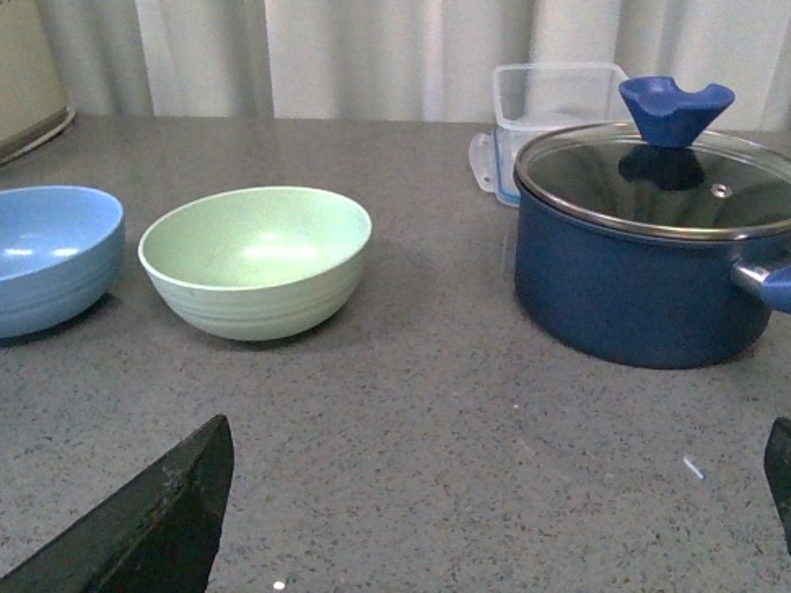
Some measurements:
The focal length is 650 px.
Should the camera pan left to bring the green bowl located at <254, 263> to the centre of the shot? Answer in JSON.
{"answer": "yes"}
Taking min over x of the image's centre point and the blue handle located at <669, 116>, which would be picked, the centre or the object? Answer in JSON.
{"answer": "the centre"}
